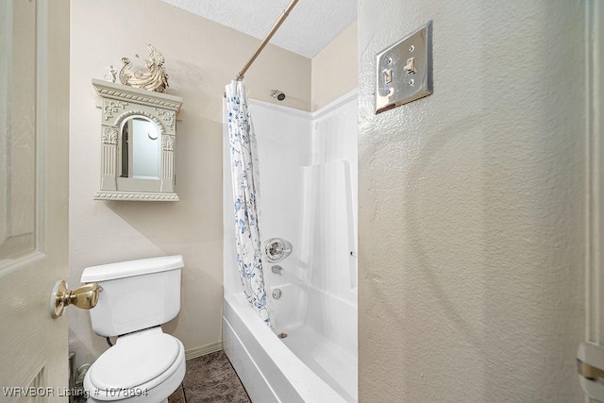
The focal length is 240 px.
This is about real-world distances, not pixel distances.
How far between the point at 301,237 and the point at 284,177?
1.80 ft

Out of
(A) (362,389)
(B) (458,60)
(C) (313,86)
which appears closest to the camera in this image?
(B) (458,60)

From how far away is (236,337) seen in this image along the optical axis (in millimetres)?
1491

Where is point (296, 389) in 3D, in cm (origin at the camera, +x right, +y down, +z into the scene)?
(-2, 70, 89)

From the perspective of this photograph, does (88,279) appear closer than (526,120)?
No

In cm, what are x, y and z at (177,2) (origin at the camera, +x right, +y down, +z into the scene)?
(-82, -132, 158)

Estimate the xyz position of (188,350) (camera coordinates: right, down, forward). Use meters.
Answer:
(-0.77, 1.01, 1.62)

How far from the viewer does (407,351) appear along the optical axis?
465 millimetres

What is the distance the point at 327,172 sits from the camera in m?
1.93

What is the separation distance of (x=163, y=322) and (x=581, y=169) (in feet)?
5.78

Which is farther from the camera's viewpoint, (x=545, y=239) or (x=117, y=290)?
(x=117, y=290)

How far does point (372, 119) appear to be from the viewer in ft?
1.78

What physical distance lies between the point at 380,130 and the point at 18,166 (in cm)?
65

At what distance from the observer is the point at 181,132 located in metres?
1.63

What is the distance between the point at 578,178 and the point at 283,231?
5.99 feet

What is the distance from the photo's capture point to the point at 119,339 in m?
1.28

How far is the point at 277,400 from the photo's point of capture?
1012mm

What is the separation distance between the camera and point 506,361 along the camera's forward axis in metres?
0.34

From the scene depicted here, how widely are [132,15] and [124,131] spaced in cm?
77

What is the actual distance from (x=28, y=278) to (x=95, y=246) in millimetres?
1253

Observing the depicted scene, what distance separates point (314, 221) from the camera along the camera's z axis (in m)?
2.04

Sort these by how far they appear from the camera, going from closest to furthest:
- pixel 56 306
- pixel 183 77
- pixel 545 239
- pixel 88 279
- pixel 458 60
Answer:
pixel 545 239
pixel 458 60
pixel 56 306
pixel 88 279
pixel 183 77
